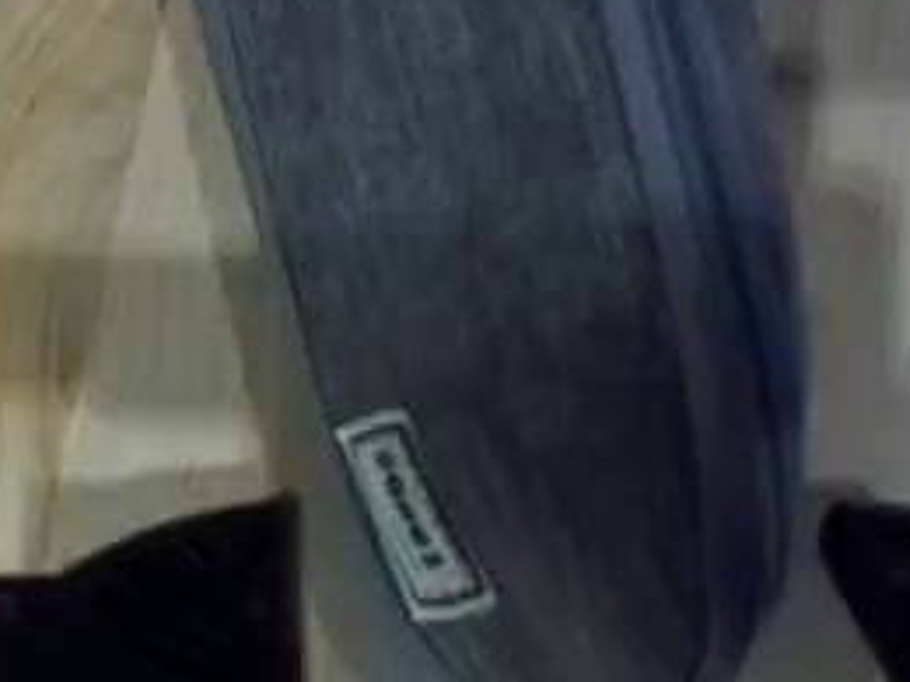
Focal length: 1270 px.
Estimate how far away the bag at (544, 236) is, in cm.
20.9
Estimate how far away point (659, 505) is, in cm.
19.1
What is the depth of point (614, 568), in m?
0.193
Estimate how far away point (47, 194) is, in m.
0.265
